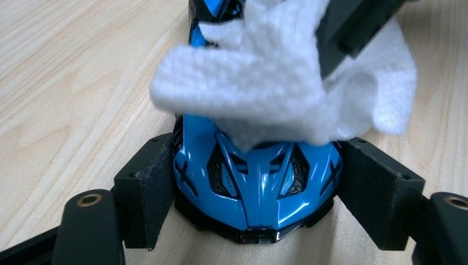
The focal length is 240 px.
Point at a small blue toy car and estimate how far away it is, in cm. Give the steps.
Pixel: (254, 194)
Opposite edges: (174, 170), (332, 201)
Size in the image = sqrt((332 - 174)**2 + (201 - 170)**2) = 161 px
Real size ~ 5.4 cm
Depth = focal length * real size / size in the image = 240 * 5.4 / 161 = 8.0 cm
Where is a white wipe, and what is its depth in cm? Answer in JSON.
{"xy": [248, 84], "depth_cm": 6.1}
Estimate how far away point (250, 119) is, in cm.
6.3
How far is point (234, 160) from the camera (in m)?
0.076
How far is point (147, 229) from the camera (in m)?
0.062
